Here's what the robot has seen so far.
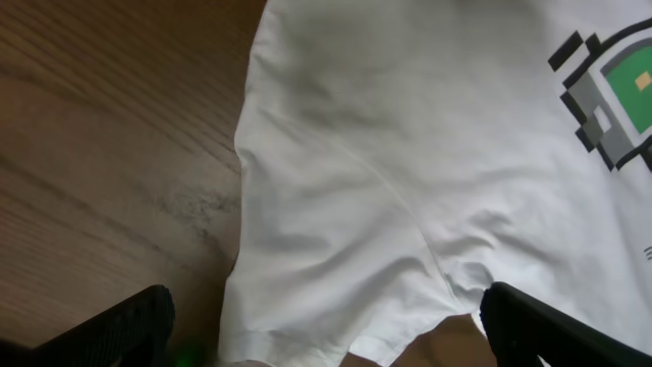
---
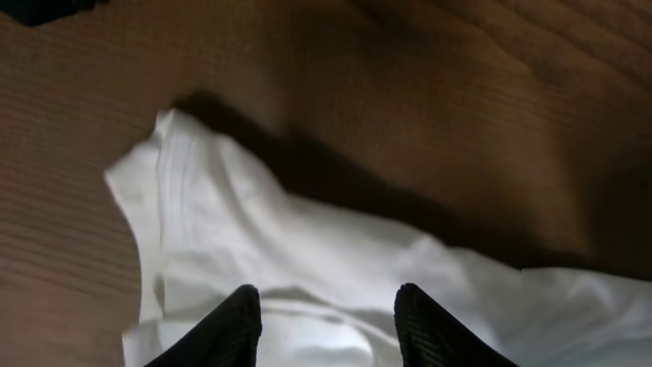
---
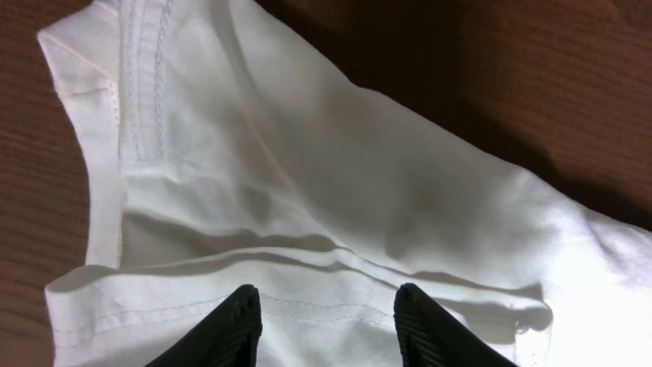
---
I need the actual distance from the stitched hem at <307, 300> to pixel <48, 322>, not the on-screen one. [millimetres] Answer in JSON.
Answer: {"answer_mm": 104}
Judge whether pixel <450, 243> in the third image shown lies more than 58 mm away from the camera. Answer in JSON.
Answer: {"answer": true}
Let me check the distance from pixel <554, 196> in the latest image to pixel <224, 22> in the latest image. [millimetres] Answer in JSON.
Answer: {"answer_mm": 137}
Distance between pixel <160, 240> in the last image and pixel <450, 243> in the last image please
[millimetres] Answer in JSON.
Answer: {"answer_mm": 112}
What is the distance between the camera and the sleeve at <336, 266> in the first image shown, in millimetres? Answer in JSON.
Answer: {"answer_mm": 242}
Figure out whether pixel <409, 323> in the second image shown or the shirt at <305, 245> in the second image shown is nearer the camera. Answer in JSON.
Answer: {"answer": "pixel <409, 323> in the second image shown"}
